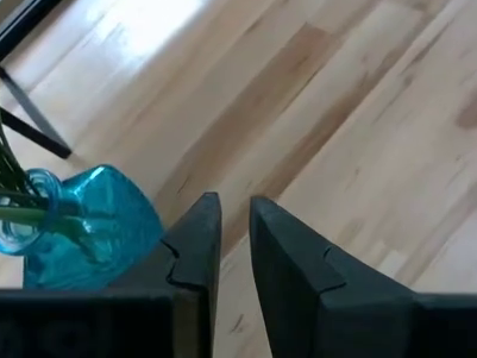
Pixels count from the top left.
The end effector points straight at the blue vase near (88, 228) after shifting 3 inches to the left and 2 inches down.
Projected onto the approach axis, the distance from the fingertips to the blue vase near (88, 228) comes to 4 inches.
